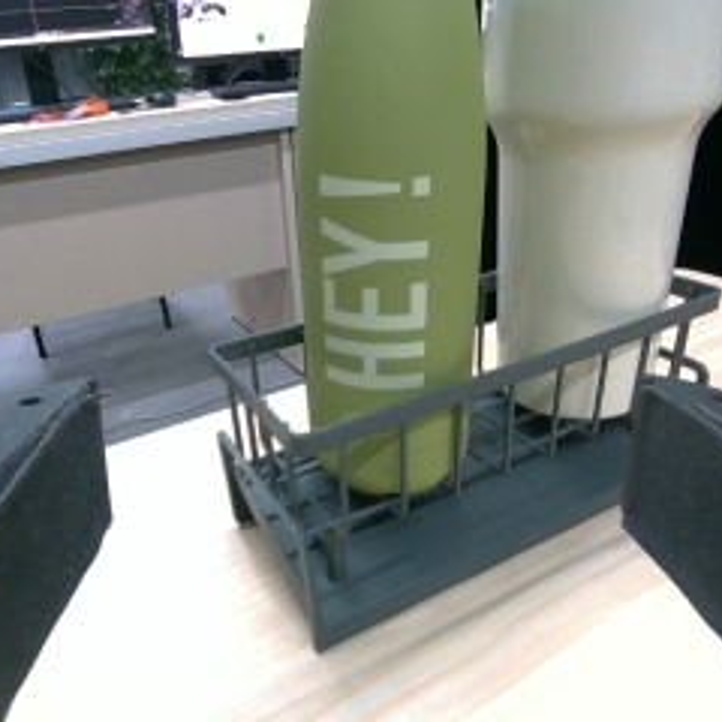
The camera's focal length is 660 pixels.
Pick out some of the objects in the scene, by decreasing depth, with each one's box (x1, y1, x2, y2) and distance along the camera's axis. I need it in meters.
black keyboard: [211, 78, 298, 99], 1.650 m
dark gray metal rack: [211, 277, 722, 650], 0.283 m
green bottle: [298, 0, 484, 493], 0.205 m

